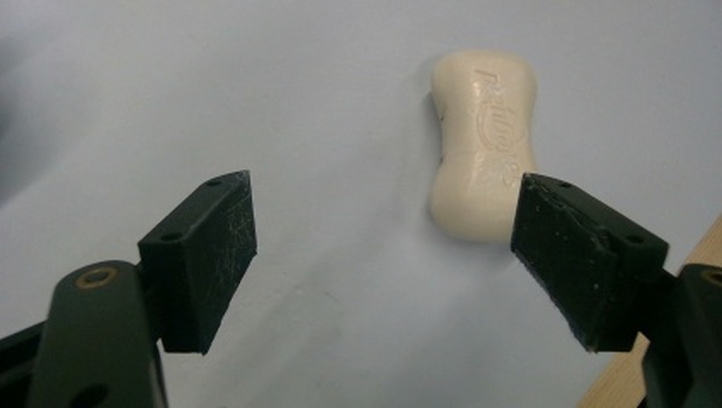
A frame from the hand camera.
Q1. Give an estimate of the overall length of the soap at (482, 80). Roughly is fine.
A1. 9 cm

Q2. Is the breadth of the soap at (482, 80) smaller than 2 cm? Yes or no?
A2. no

